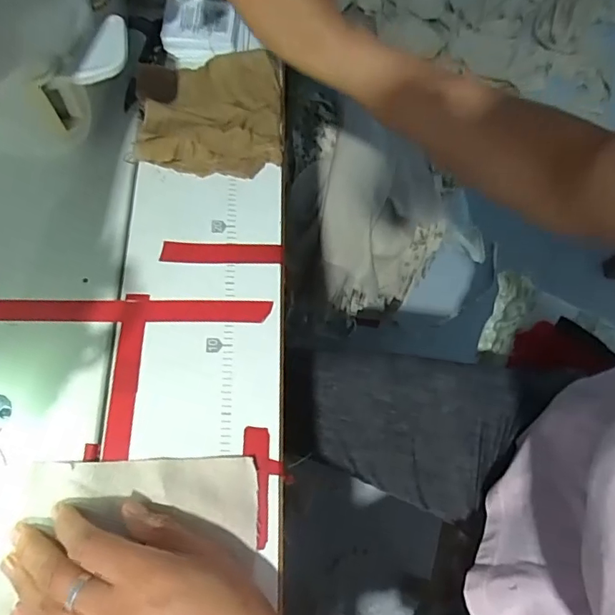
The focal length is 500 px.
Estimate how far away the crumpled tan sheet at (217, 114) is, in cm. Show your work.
Edges: (141, 116), (283, 116)
Real size ≈ 11.9 cm
Size in pixels = 283 - 141 = 142 px
Depth = focal length * real size / size in pixels = 500 * 11.9 / 142 = 41.9 cm
